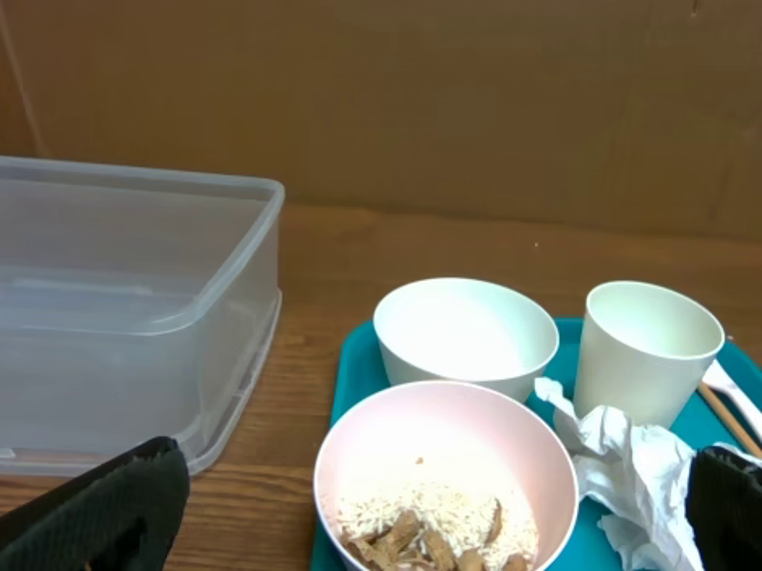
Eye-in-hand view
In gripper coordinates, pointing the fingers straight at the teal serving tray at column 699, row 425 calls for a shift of 17.1 cm to the right and 16.5 cm down.
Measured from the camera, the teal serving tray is 34.4 cm away.
